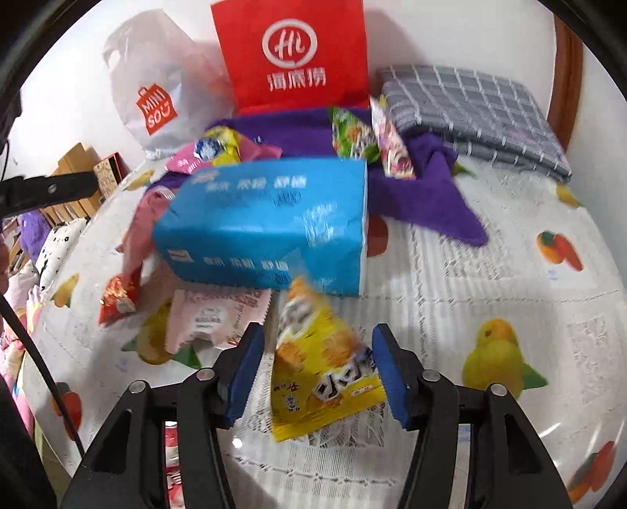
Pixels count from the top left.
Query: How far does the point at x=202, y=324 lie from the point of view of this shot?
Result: 0.138 m
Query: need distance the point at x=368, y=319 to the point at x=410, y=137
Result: 0.241 m
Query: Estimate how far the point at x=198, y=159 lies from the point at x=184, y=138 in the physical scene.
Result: 0.238 m
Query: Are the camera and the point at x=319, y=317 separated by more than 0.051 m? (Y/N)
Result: Y
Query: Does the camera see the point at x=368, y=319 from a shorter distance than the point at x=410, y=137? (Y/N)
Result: Y
